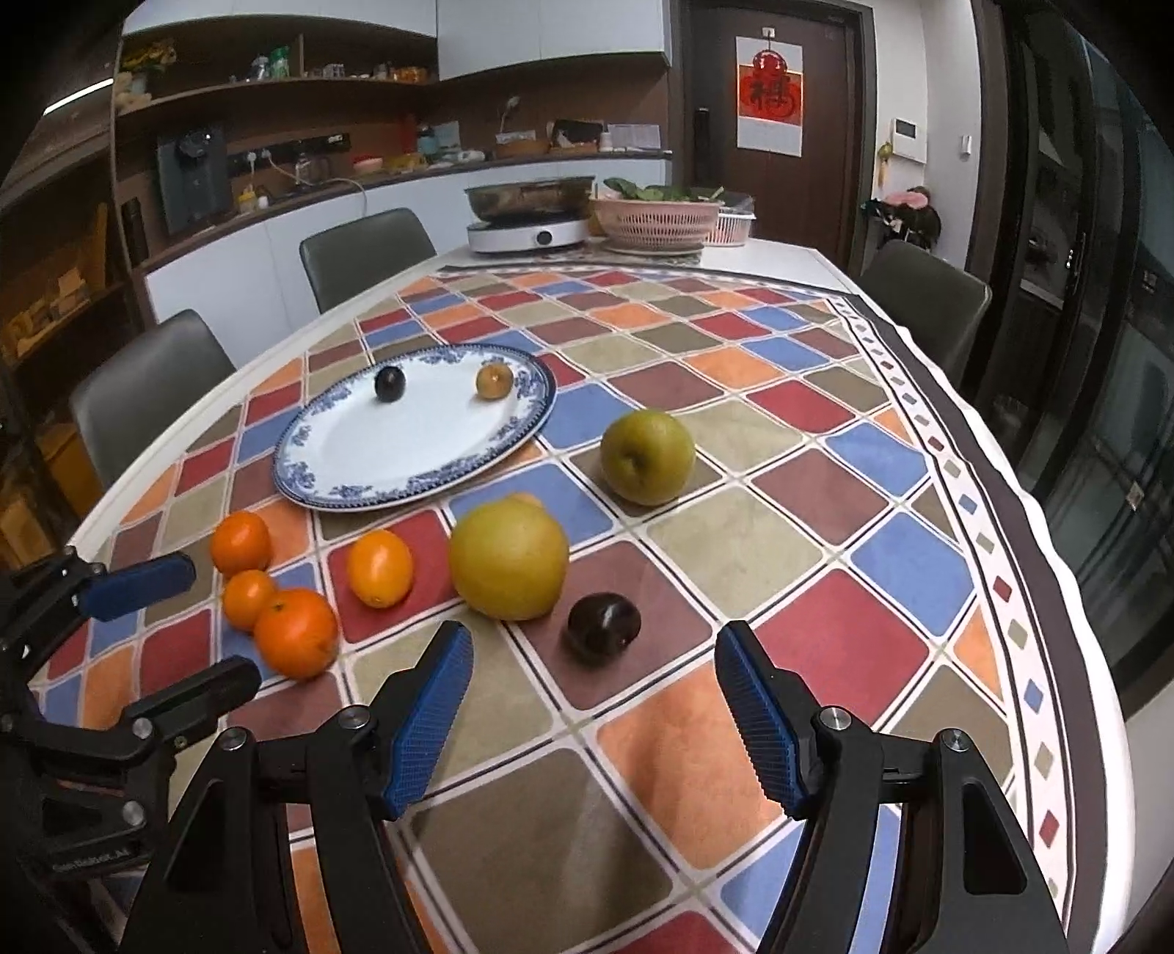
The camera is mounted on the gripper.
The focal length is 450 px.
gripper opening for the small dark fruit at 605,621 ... 0.029 m
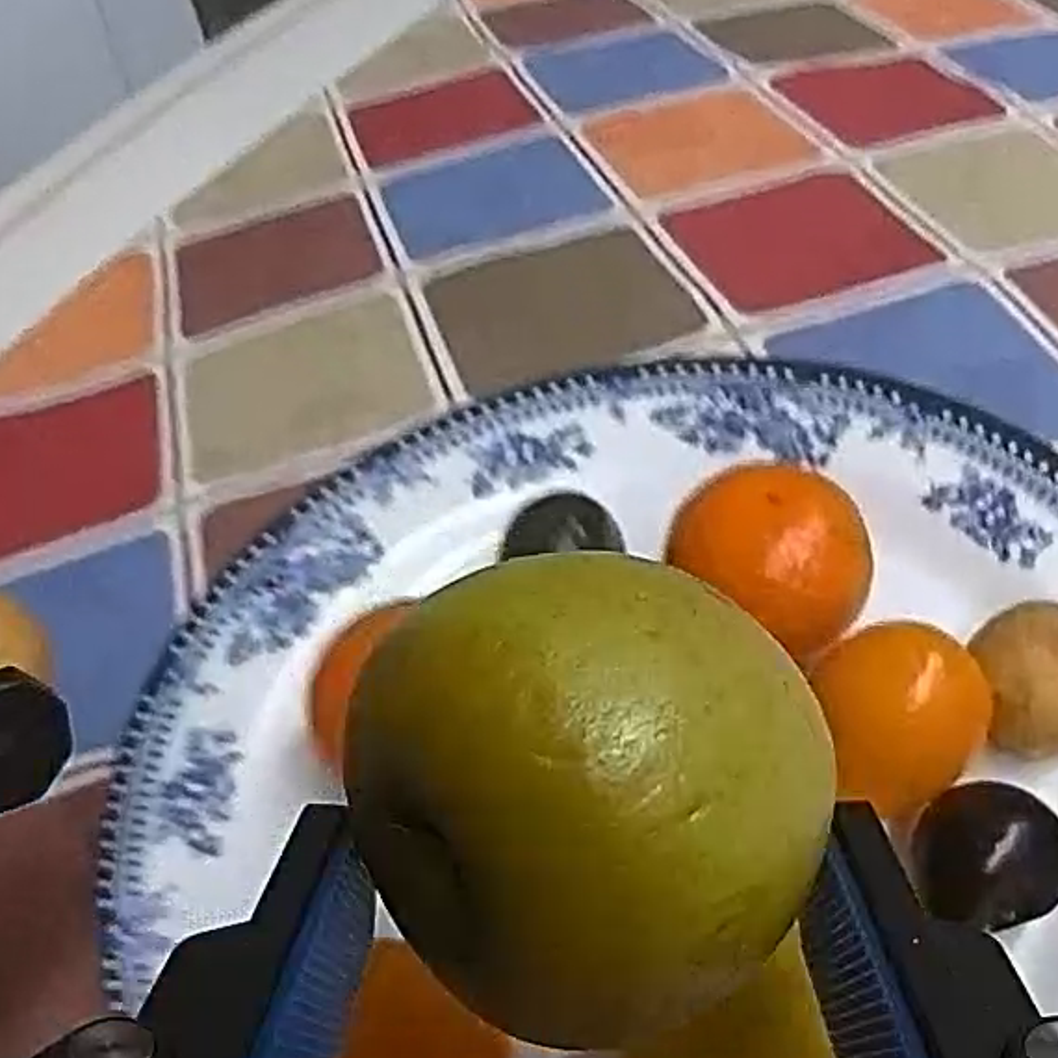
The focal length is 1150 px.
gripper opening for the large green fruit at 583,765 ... 0.046 m
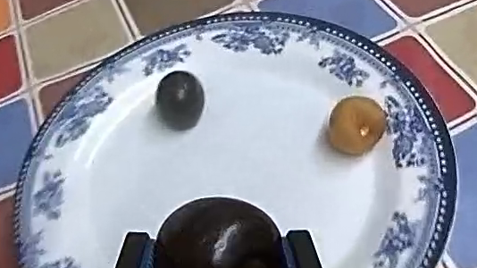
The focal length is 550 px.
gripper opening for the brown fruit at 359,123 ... 0.027 m
